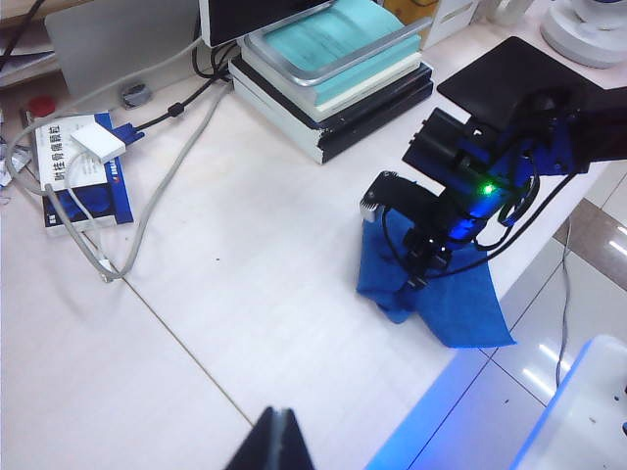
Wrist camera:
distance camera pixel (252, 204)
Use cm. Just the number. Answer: 62.7
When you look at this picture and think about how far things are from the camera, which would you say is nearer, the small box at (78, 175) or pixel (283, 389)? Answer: pixel (283, 389)
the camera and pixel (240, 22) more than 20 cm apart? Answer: Yes.
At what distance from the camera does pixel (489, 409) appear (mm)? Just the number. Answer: 1306
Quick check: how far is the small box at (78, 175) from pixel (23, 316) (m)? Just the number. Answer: 0.189
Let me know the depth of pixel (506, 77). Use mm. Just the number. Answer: 898
